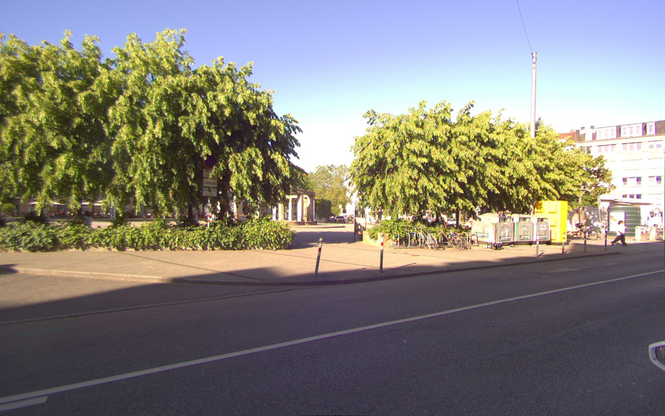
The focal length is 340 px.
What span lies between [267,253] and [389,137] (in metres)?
7.43

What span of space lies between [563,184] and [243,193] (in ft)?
60.4

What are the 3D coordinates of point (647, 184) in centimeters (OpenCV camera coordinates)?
(5803, -456, 6339)

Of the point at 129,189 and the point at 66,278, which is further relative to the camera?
the point at 129,189

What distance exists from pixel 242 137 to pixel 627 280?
1253cm

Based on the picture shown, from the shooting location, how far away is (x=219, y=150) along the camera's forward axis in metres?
13.2

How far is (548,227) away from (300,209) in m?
22.0

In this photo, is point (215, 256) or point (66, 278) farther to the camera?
point (215, 256)

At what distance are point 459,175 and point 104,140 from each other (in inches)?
568

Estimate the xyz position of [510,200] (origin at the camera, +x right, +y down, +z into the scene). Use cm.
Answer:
(1002, -55, 1944)

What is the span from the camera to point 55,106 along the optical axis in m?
11.5

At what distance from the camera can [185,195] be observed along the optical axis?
13848 millimetres

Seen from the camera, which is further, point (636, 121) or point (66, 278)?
point (636, 121)

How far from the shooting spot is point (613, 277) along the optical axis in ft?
28.1

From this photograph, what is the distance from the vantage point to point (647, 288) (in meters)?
7.18

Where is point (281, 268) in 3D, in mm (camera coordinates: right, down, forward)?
(-1497, 1550, 9490)

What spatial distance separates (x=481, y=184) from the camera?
1810cm

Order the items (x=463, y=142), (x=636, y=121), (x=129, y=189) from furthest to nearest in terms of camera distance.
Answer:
1. (x=636, y=121)
2. (x=463, y=142)
3. (x=129, y=189)

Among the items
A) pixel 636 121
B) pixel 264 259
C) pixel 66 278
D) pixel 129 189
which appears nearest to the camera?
pixel 66 278

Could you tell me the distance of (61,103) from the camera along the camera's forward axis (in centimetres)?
1146

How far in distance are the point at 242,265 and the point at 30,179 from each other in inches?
341

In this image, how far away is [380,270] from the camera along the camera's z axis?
940cm

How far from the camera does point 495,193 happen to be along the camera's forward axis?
19.1m
